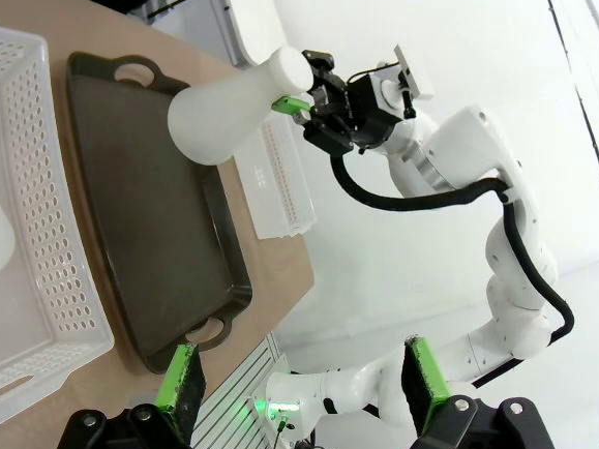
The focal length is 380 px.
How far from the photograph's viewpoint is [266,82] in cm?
35.2

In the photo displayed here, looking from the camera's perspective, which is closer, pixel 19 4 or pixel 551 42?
pixel 19 4

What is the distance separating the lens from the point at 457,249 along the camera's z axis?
1762 mm

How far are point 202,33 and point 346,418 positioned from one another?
1.987 metres

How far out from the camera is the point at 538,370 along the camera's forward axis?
1810 mm

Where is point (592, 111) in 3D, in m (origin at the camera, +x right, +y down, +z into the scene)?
(1.540, -0.608, 1.478)

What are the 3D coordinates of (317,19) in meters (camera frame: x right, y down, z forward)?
(0.085, -0.944, 1.549)

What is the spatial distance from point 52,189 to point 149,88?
313 mm

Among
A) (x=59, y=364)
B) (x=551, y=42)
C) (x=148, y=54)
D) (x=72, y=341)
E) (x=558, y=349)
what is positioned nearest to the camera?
(x=59, y=364)

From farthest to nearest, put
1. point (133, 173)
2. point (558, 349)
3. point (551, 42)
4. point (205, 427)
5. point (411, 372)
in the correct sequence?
point (558, 349) > point (551, 42) > point (205, 427) > point (133, 173) > point (411, 372)

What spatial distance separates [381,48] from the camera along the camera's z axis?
1.553 metres

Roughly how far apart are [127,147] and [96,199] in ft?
0.331

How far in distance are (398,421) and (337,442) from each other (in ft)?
4.792

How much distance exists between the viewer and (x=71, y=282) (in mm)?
272

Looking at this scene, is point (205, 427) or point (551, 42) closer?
point (205, 427)

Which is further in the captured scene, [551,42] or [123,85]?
[551,42]

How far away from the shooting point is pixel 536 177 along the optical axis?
63.48 inches

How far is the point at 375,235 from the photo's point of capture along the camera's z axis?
1.807m

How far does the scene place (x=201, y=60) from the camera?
27.68 inches

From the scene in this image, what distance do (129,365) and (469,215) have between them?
1.698 meters

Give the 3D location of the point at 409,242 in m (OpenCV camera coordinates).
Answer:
(0.539, 0.087, 1.792)

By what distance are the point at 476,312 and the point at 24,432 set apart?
6.637 ft

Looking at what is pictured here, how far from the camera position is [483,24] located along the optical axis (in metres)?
1.462
